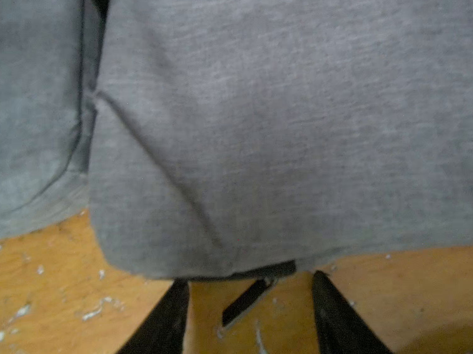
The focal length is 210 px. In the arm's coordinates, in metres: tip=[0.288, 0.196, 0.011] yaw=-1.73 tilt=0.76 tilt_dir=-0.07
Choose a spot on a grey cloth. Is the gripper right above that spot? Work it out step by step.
Grey cloth: at (318, 118)
Spot straight below the gripper: (243, 282)
Offset right in the picture: about 0.033 m
Offset up in the picture: about 0.062 m
Picture right, in the arm's axes = (cos(yaw), sin(yaw)) = (cos(-1.73), sin(-1.73)) = (-0.159, -0.987)
Picture up, in the arm's axes = (-sin(yaw), cos(yaw)) = (0.987, -0.159)
Move = offset right * picture right + offset up * picture up = 0.033 * (-0.159, -0.987) + 0.062 * (0.987, -0.159) = (0.056, -0.042) m
New position = tip + move = (0.288, 0.196) + (0.056, -0.042) = (0.344, 0.154) m
Distance to move = sqrt(0.056^2 + (-0.042)^2) = 0.070 m
Lined up (within 0.02 m)? 0.070 >= 0.02, so no
